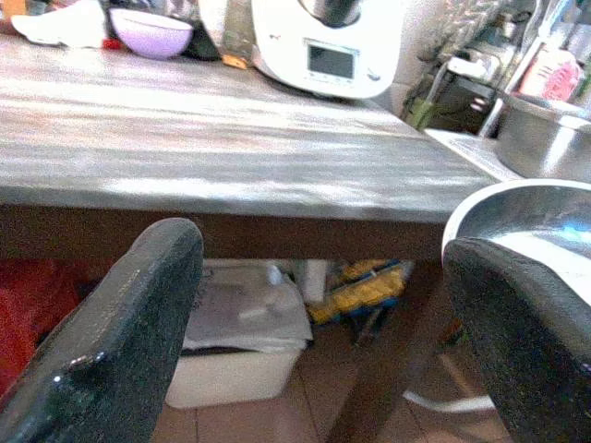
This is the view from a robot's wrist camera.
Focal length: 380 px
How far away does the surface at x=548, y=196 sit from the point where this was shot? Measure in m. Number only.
0.220
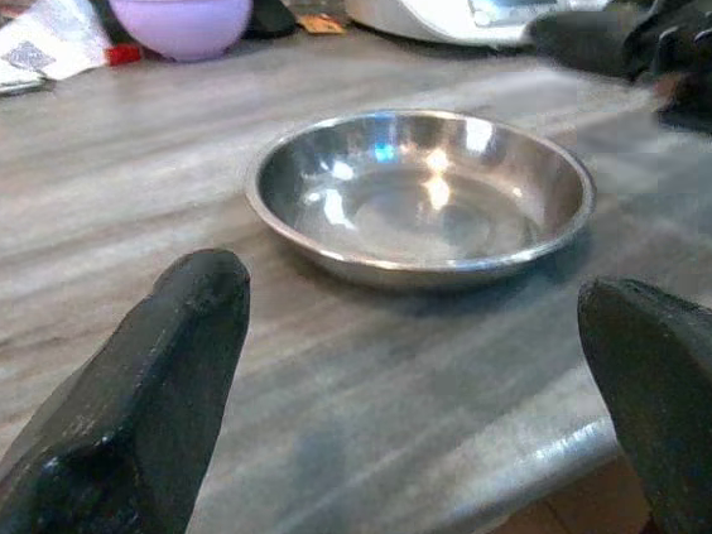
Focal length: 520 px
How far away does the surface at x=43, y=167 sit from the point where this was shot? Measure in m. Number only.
0.324
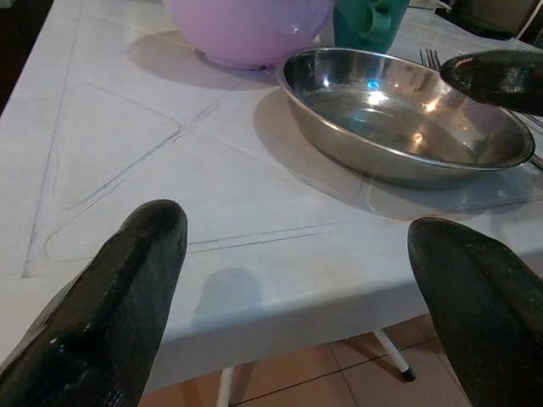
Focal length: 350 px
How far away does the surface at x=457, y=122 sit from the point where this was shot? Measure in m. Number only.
0.253
